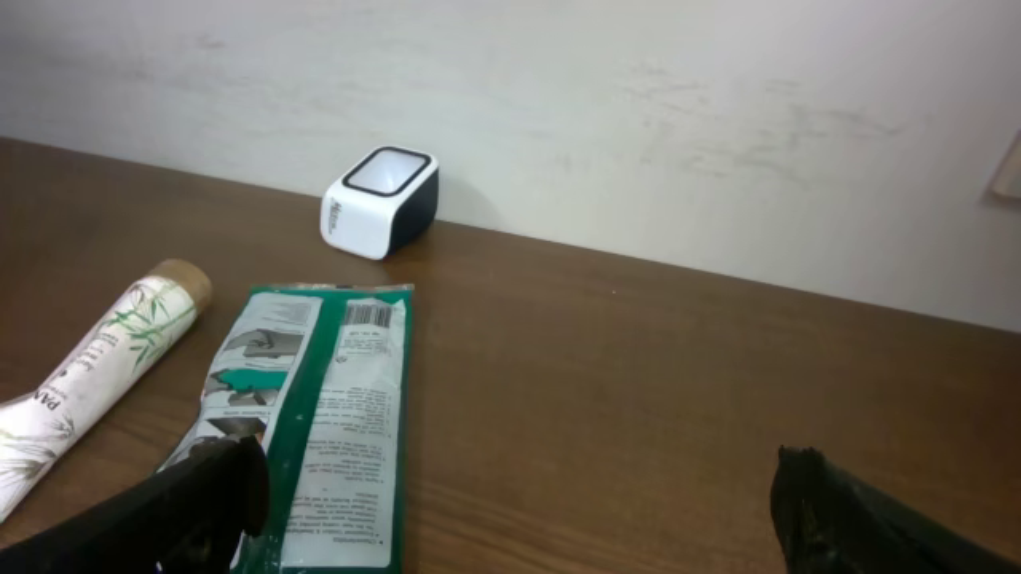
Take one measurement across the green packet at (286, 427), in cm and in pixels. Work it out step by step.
Physical size: about 11.7 cm
Opposite edges: (197, 423), (402, 433)
Size in the image = sqrt((402 - 197)^2 + (433 - 423)^2) = 205 px
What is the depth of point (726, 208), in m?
0.566
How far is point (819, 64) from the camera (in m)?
0.482
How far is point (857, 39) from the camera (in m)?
0.465
